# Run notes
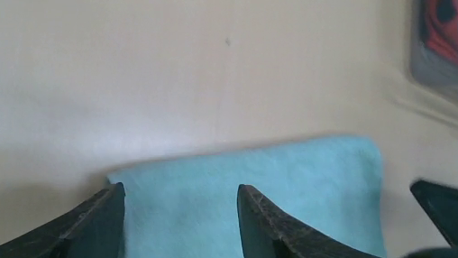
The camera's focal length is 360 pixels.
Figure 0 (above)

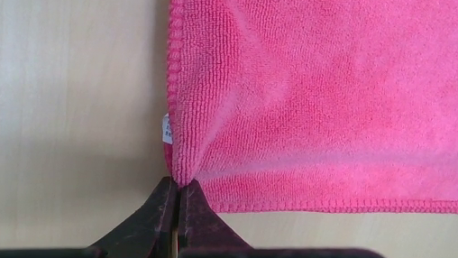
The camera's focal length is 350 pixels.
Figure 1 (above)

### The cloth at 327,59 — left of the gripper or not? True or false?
false

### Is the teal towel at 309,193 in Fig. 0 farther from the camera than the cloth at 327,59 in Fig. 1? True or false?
true

